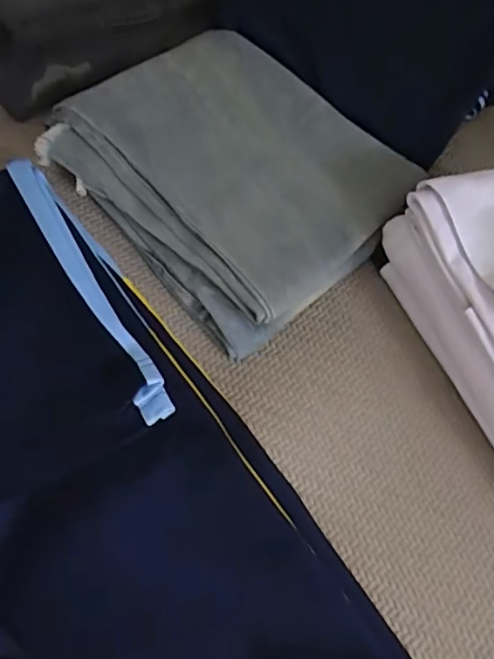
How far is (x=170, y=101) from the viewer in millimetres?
459

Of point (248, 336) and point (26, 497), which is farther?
point (248, 336)

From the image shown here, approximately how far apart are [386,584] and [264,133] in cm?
35.8

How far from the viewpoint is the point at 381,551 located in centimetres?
37.5

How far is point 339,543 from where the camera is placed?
37.5cm

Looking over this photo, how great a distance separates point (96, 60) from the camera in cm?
50.0

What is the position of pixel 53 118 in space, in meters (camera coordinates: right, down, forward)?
(-0.161, -0.176, 0.458)

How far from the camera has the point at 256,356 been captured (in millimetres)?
429

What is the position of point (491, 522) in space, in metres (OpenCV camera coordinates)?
(0.174, 0.137, 0.391)

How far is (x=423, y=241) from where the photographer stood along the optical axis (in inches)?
16.43

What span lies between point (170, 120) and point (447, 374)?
312 mm

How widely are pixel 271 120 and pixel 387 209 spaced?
0.126 meters

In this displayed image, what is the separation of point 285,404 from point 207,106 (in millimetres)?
256

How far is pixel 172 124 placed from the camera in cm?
45.9

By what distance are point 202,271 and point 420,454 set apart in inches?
8.38

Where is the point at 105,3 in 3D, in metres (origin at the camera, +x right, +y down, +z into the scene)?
(-0.126, -0.288, 0.486)

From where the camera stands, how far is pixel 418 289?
43.4cm

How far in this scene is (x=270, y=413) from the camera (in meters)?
0.404

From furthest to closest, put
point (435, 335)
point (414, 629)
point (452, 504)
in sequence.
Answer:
point (435, 335) > point (452, 504) > point (414, 629)

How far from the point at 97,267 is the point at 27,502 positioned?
0.569 feet

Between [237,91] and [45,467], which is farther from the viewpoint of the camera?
[237,91]

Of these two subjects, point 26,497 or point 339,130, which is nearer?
point 26,497

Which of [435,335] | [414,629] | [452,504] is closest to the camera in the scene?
[414,629]
